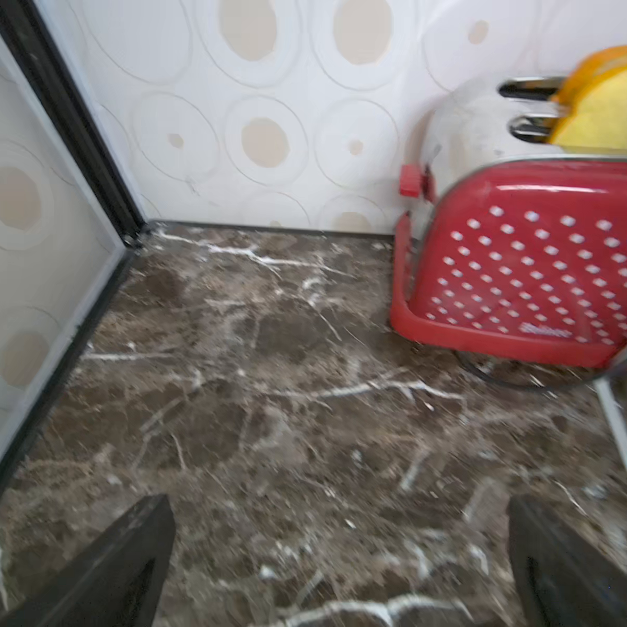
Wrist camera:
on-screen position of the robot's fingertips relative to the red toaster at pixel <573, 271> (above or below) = below
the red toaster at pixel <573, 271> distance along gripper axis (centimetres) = 19.1
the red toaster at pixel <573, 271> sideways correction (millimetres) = right 182
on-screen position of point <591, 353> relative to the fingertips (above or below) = above
